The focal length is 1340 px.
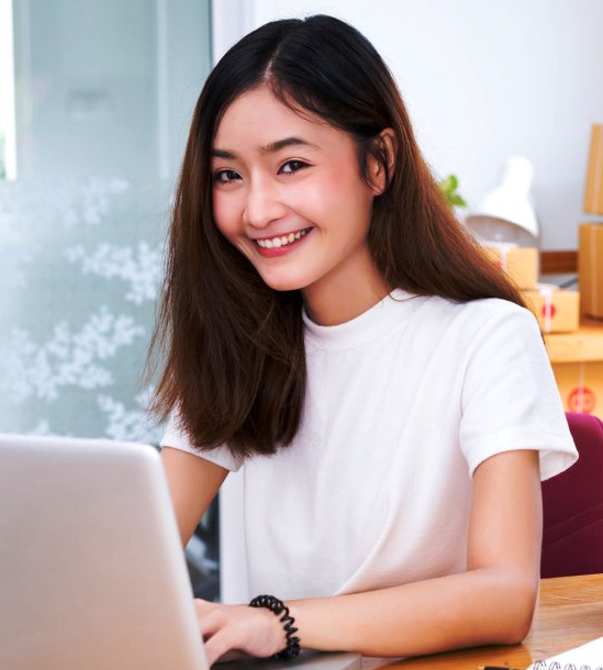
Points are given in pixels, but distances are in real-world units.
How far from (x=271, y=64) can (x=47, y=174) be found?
5.26ft

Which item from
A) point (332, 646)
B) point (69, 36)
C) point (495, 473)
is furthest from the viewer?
point (69, 36)

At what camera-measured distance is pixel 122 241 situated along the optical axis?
9.65 ft

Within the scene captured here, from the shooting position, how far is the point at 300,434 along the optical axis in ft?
4.80

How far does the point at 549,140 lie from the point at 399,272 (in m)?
1.89

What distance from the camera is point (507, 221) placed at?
2993 mm

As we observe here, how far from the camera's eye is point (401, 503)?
1.38 metres

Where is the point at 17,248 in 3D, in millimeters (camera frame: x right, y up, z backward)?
(-607, 184, -2875)

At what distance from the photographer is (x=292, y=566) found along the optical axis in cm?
145

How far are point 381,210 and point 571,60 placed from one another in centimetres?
196

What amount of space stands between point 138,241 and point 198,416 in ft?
5.14

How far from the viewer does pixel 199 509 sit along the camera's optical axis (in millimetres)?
1484

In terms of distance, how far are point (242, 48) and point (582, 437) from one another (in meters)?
0.57

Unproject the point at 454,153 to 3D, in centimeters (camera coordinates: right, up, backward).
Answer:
(36, 43, -317)

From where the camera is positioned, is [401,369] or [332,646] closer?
[332,646]

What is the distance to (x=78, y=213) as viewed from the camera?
2.91m

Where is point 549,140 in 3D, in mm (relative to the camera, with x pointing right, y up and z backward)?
(600, 472, -3226)

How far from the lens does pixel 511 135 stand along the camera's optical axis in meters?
3.20

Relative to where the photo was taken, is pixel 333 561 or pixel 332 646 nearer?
pixel 332 646

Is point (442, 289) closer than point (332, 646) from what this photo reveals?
No

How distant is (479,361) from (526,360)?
48 mm

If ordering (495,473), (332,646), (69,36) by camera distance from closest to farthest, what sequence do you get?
1. (332,646)
2. (495,473)
3. (69,36)

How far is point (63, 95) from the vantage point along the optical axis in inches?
113
